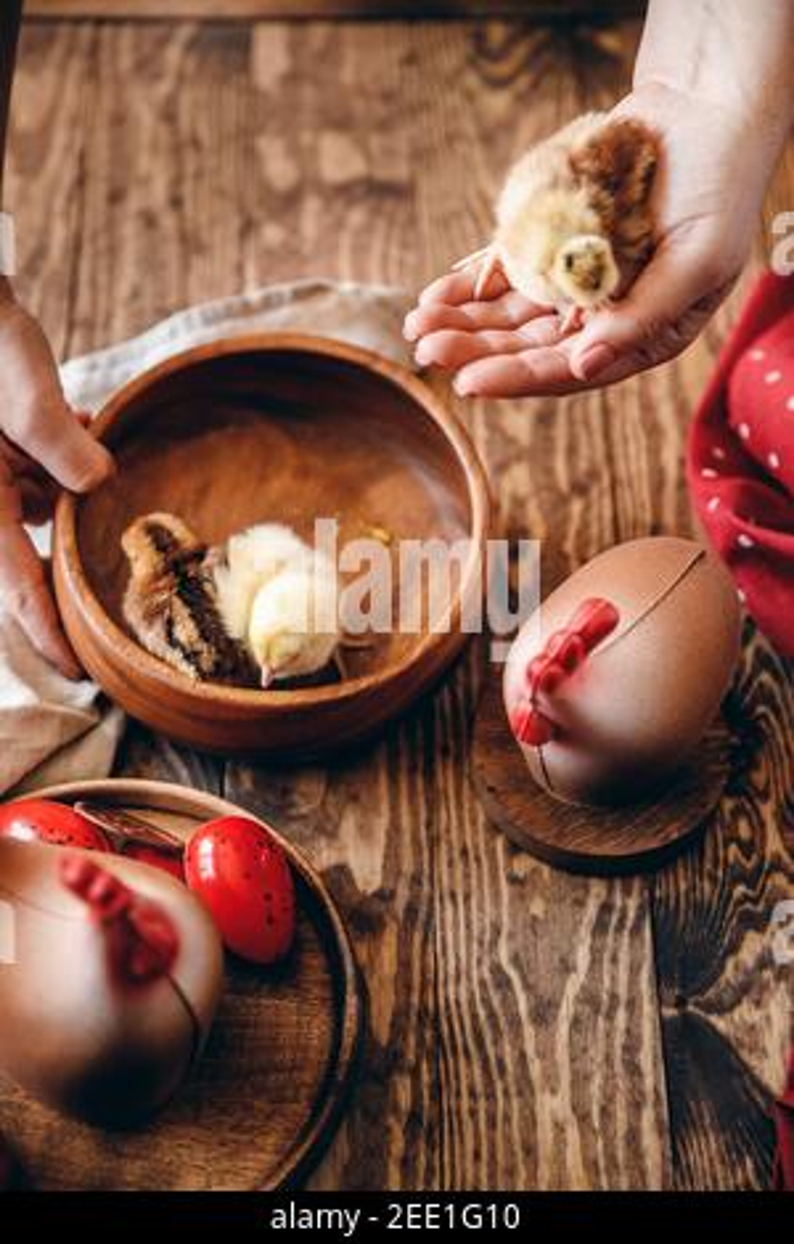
I want to know how far the wooden bowl near <271, 472> is from the camera. In centimetres, please. -> 96.6cm.
I want to know how far the brown chocolate egg near <623, 670> is from the camera. In centimetres, please. -> 82.9cm.
I want to know how far the wooden coaster near <591, 824> is from the camera. In centimetres, please. -> 89.1cm.
I want to know how far the small red chocolate egg near <244, 885> is from the camera. In centimetres, please. -> 82.4cm.
